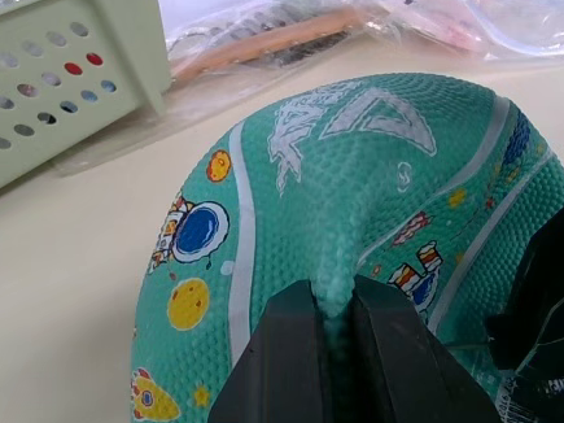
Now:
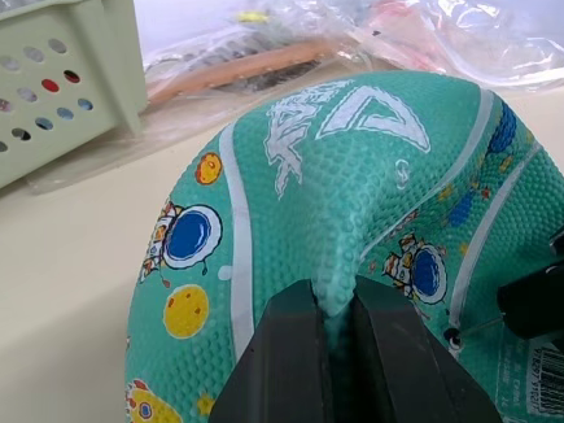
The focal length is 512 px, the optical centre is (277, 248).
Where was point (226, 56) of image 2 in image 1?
[253, 29]
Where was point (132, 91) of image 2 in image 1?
[155, 71]
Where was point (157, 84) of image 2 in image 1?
[182, 61]
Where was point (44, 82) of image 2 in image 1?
[67, 66]
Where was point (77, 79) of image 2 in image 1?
[99, 62]
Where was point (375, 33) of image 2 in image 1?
[407, 1]
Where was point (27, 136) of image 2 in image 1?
[53, 120]
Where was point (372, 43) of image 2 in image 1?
[403, 13]
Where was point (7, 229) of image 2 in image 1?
[35, 210]
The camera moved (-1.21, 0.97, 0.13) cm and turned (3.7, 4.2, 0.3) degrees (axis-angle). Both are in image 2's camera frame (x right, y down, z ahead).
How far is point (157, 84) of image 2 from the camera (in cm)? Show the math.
Same point in image 1: (182, 61)
Lens distortion: small
With the camera's turn undone = (182, 61) rotated by (-3.7, -4.2, -0.3) degrees = (144, 96)
Disparity in x = 144 − 157 = -13 px
Pixels from centre = 144 − 277 = -133 px
Depth = (focal length × move right − pixels from centre × move ahead) / disparity = (512 × (-1.21) − (-133) × 0.13) / (-13) = (-619.52 − (-17.29)) / (-13) = -602.23 / (-13) = 46.3 cm
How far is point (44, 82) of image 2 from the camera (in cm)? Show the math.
Same point in image 1: (67, 66)
Lens distortion: small
With the camera's turn undone = (67, 66) rotated by (-3.7, -4.2, -0.3) degrees = (26, 98)
Disparity in x = 26 − 44 = -18 px
Pixels from centre = 26 − 277 = -251 px
Depth = (focal length × move right − pixels from centre × move ahead) / disparity = (512 × (-1.21) − (-251) × 0.13) / (-18) = (-619.52 − (-32.63)) / (-18) = -586.89 / (-18) = 32.6 cm
